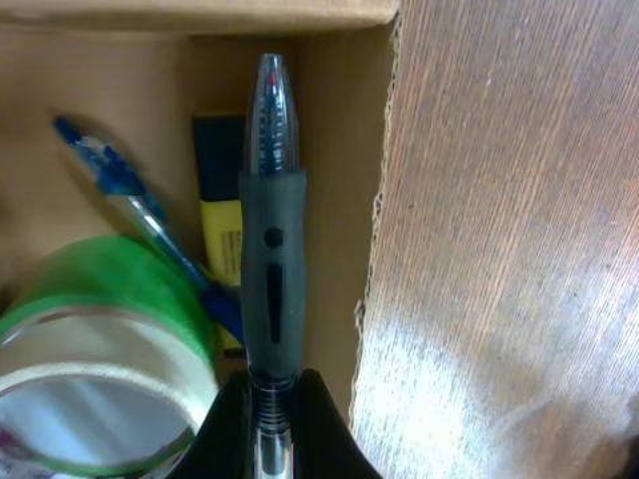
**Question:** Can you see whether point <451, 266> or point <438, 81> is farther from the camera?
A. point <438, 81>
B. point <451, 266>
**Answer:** B. point <451, 266>

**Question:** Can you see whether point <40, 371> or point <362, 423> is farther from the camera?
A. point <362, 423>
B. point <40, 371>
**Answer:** A. point <362, 423>

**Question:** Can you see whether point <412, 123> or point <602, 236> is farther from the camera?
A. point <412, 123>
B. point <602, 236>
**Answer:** B. point <602, 236>

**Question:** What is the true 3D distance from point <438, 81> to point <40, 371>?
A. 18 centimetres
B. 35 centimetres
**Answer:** A. 18 centimetres

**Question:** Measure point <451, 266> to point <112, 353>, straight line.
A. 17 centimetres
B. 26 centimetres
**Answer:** A. 17 centimetres

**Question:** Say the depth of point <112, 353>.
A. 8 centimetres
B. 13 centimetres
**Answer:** B. 13 centimetres

